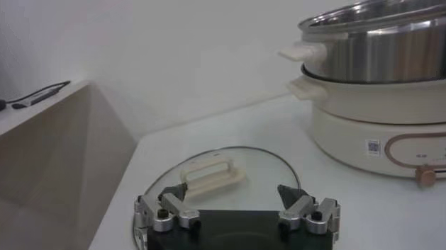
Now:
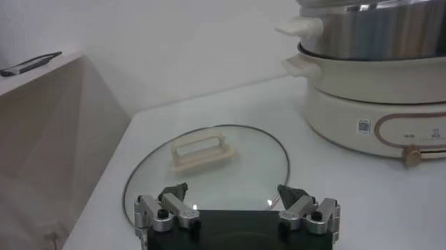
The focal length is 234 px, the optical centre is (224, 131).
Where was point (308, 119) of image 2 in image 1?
[315, 139]
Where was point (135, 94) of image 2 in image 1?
[141, 118]
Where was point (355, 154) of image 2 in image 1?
[366, 174]
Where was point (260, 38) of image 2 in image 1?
[262, 59]
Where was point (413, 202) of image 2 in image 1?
[433, 225]
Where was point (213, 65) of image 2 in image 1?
[217, 87]
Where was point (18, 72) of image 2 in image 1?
[29, 104]
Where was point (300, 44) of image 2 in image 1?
[303, 66]
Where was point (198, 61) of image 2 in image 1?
[202, 84]
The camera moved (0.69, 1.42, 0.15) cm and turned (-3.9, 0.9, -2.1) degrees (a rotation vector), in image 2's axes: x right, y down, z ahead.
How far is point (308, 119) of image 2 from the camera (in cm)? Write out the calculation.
In image 1: (315, 139)
Lens distortion: small
Corrected for the turn = (315, 139) rotated by (3.9, -0.9, 2.1) degrees = (311, 126)
Shift in y = 126 − 119 = 7 px, too small to triangulate
Estimated depth ≈ 45.0 cm
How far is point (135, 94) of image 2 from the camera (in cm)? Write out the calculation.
In image 1: (141, 118)
Lens distortion: small
Corrected for the turn = (141, 118) rotated by (3.9, -0.9, 2.1) degrees = (137, 99)
Shift in y = 99 − 94 = 5 px, too small to triangulate
Estimated depth ≈ 68.3 cm
